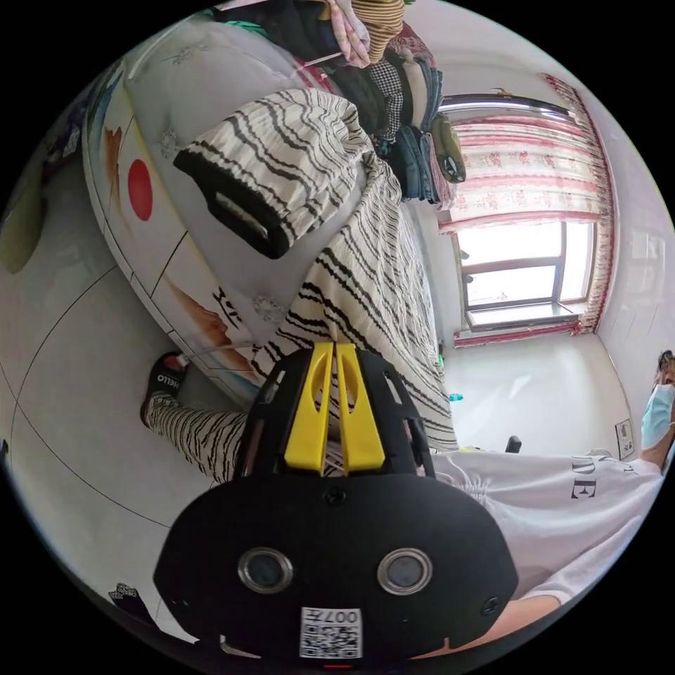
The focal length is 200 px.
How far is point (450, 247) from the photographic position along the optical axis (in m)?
1.982

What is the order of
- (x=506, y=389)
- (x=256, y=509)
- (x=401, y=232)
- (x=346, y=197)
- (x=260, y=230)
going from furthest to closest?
(x=506, y=389) → (x=401, y=232) → (x=346, y=197) → (x=260, y=230) → (x=256, y=509)

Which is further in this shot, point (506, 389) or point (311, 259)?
point (506, 389)

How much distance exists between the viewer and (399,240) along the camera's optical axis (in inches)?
14.96

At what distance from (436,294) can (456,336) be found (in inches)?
29.85

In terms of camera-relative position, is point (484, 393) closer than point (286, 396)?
No

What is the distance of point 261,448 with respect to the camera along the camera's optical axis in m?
0.062

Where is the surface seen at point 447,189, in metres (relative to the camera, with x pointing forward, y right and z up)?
(0.684, 0.506, 0.725)

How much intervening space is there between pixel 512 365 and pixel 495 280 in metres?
1.246

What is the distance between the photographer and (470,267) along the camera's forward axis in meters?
2.283

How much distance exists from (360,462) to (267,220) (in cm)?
16.0

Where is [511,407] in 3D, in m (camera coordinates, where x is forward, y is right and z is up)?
(1.854, 2.160, -0.814)

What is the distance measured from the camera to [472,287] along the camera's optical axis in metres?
2.475

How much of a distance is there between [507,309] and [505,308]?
44 millimetres

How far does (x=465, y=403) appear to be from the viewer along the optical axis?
2216mm

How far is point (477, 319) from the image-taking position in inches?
102.33

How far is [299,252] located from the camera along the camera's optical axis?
0.169 metres

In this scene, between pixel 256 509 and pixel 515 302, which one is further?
pixel 515 302

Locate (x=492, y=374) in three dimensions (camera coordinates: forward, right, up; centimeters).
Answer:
(227.5, 213.7, -44.1)

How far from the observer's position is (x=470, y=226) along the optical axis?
164.1 cm

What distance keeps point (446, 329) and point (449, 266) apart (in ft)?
3.280

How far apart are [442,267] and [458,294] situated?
446 mm

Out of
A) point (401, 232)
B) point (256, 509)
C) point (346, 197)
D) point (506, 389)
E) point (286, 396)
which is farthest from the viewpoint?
point (506, 389)
